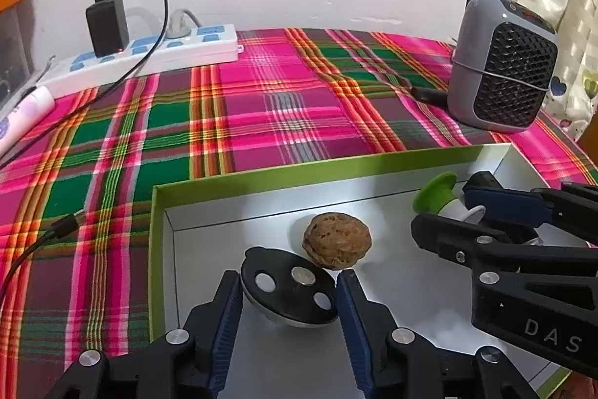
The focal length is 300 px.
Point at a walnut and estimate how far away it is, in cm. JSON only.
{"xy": [336, 241], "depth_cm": 13.1}
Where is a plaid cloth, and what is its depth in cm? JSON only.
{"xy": [303, 95], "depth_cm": 25.8}
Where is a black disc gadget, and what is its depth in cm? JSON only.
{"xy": [284, 285], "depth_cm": 11.8}
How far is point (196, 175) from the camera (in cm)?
18.5
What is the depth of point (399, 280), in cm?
14.4
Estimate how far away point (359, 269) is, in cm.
14.8
